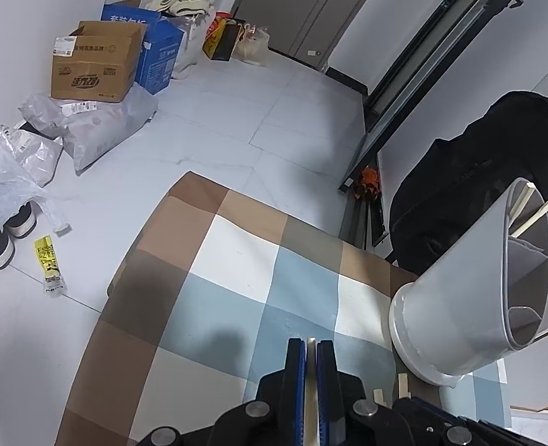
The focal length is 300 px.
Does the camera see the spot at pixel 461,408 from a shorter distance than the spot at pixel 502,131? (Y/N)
Y
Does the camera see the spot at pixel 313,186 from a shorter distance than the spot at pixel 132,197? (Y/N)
N
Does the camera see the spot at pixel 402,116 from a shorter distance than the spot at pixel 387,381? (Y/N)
N
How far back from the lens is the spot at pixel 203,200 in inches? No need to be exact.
The camera depth at the spot at pixel 203,200 is 11 inches.
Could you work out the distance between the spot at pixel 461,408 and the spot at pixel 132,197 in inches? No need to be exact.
The spot at pixel 461,408 and the spot at pixel 132,197 are 33 inches apart.
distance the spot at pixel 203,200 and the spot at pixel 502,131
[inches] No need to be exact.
Between the spot at pixel 203,200 and the spot at pixel 502,131, the distance is 19 inches.
